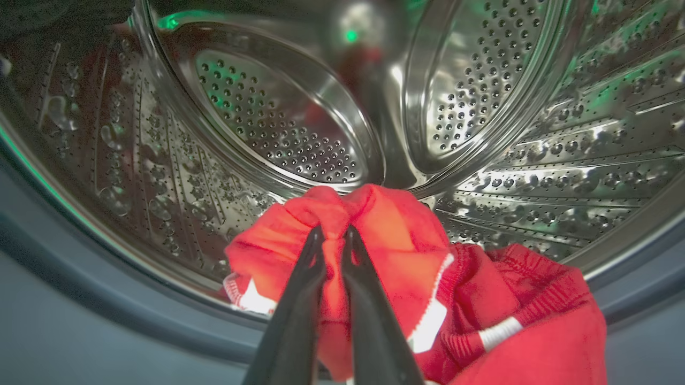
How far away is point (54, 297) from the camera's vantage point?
0.381 feet

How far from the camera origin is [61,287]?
121mm

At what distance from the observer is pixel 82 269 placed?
0.136 metres

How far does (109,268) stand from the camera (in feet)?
0.485

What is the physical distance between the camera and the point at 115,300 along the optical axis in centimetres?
14.0

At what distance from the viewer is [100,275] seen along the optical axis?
0.464 ft

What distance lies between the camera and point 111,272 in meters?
0.147

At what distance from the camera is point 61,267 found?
0.127 metres

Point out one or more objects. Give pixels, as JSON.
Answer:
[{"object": "perforated steel drum", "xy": [278, 117]}, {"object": "clothes", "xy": [396, 236]}]
